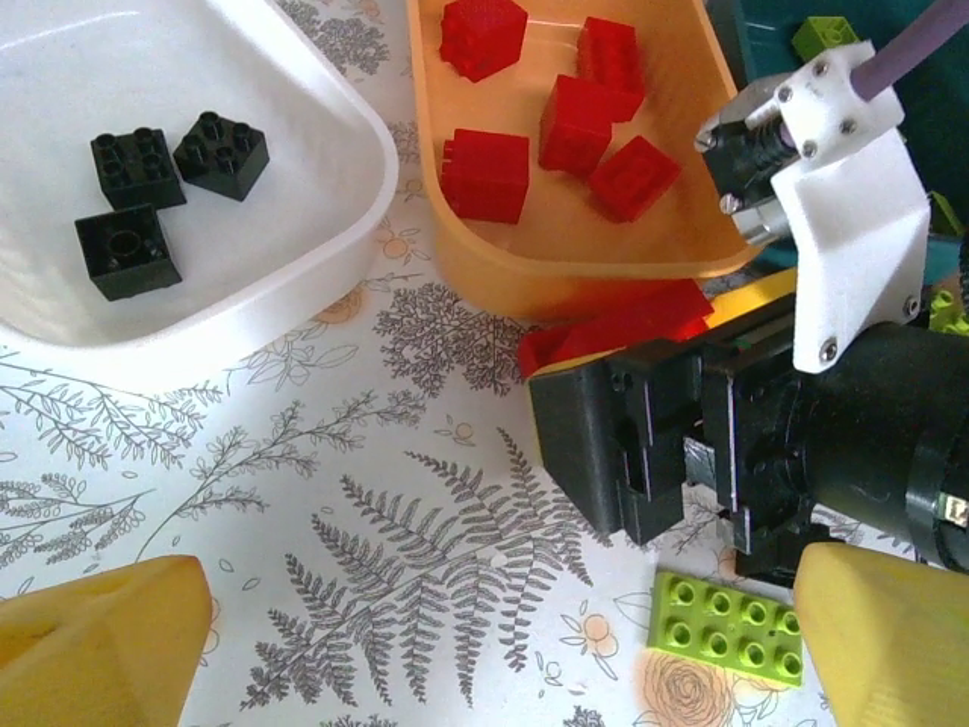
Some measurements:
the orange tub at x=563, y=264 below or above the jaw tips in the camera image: Above
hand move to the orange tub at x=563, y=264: Right 2.7 centimetres, then up 0.5 centimetres, then forward 16.0 centimetres
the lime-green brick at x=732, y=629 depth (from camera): 24.2 centimetres
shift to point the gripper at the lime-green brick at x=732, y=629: Right 9.8 centimetres, then down 13.2 centimetres
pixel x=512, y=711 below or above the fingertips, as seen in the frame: Below
